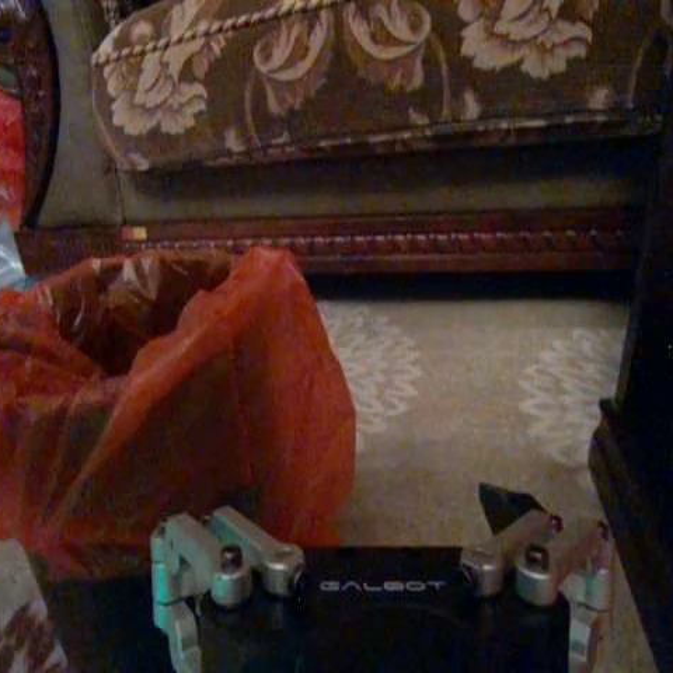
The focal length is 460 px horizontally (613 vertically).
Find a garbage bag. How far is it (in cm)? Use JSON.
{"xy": [150, 386], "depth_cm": 27.9}
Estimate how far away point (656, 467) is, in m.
0.466
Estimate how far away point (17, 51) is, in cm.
86.1
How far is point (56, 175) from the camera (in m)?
0.942
